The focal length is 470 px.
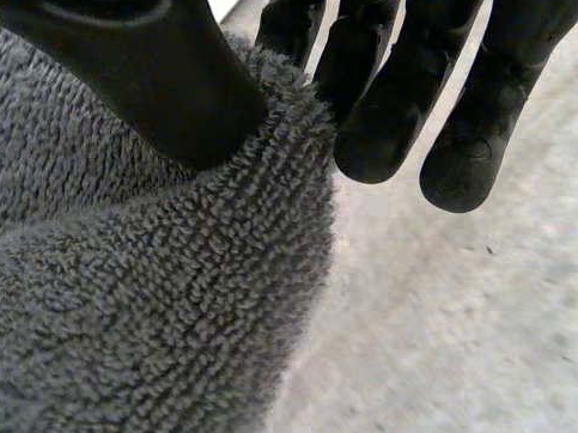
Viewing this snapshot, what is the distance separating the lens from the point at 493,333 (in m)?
0.561

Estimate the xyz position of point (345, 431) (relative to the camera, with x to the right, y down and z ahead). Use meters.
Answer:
(0.074, 0.282, 0.617)

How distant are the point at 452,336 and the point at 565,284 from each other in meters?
0.145

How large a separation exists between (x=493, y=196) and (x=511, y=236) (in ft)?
0.185

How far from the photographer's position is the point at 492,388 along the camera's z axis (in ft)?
1.798

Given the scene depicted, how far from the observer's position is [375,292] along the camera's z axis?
0.643m

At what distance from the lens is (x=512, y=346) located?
54.8cm

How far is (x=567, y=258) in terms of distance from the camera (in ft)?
1.779

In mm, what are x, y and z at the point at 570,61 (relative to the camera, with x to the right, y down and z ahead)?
(367, -202, 595)

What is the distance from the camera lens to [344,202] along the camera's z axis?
0.697m

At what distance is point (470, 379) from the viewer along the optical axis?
56.1 cm

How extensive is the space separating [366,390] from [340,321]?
9.7cm

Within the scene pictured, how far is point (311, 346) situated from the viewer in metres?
0.667

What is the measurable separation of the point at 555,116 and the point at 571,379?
0.321 meters

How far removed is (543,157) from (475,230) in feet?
0.411

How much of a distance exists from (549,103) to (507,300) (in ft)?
0.858

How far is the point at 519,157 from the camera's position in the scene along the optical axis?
1.954 ft

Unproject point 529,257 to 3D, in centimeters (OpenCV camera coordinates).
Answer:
(29.3, 5.0, 56.2)
